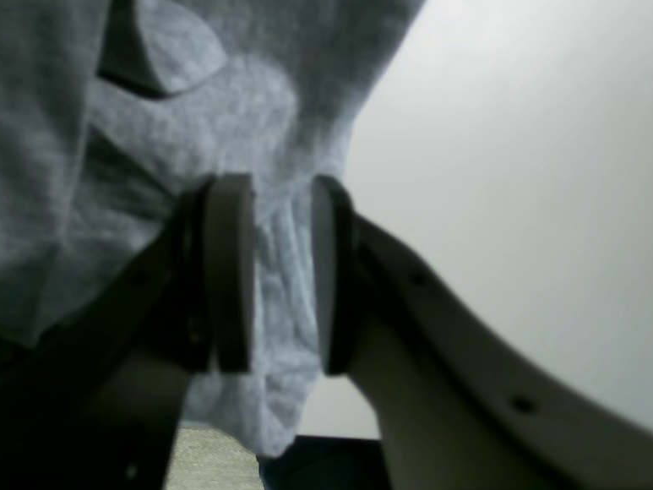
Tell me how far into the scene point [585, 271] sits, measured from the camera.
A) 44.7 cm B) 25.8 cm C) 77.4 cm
B
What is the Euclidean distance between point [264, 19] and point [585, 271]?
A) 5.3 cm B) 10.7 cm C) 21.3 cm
C
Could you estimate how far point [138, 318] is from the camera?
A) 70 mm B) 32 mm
A
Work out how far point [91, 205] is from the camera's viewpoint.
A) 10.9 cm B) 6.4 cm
A
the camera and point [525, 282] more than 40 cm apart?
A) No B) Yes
A
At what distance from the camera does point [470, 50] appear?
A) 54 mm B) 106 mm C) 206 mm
C
